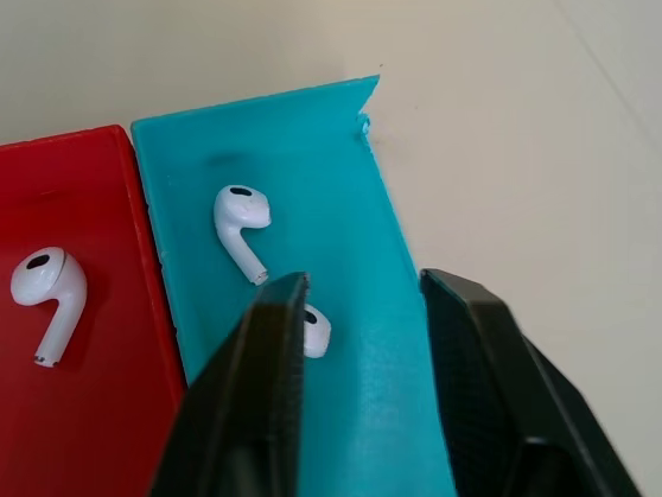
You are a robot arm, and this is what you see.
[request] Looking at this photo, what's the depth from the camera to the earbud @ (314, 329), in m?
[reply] 0.156 m.
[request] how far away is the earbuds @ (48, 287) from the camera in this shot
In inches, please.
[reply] 5.7 in.
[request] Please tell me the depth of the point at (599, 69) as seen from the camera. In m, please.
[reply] 0.226 m.
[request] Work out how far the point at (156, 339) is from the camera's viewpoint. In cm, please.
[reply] 15.6 cm.
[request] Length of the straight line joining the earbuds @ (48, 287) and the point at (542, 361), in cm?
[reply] 14.0 cm.
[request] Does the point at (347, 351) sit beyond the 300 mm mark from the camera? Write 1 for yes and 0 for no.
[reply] 0
